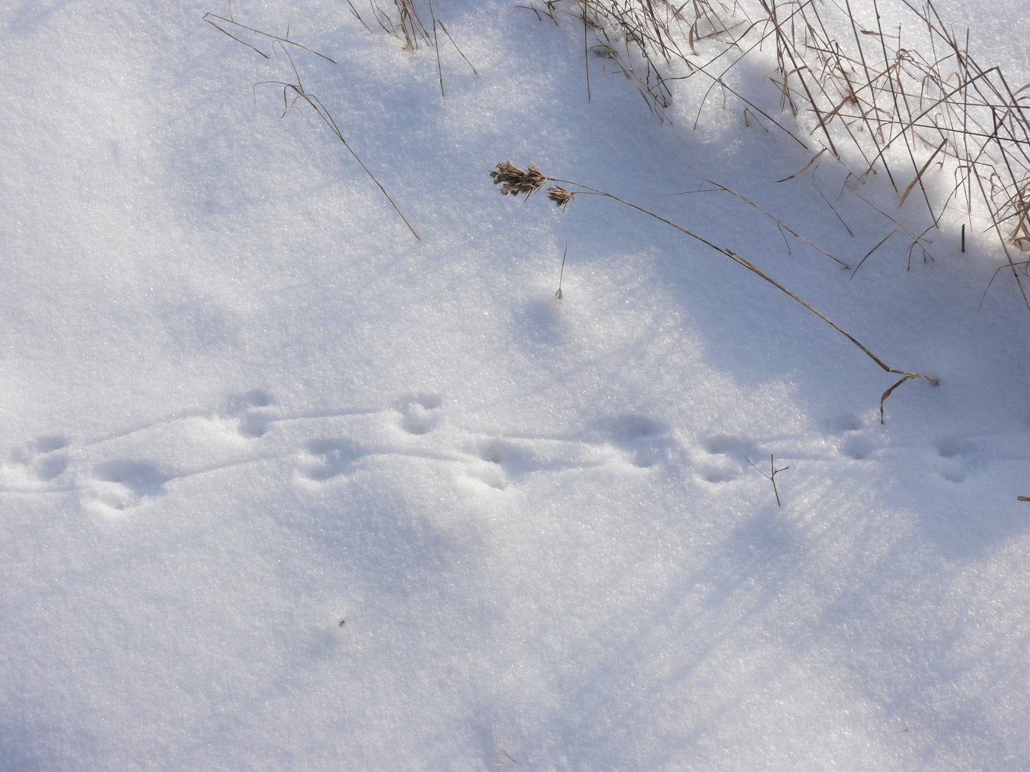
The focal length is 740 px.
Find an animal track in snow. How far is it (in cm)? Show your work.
Position in the image: (126, 483)
Endpoints: (90, 488), (172, 477)
Size in pixels = √((172 − 90)² + (488 − 477)²) = 83 px
True size ≈ 4.3 cm
Depth = focal length × true size / size in pixels = 740 × 4.3 / 83 = 38.3 cm
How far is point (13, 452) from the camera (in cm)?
38.8
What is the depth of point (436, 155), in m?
0.439
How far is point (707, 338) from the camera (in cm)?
40.0
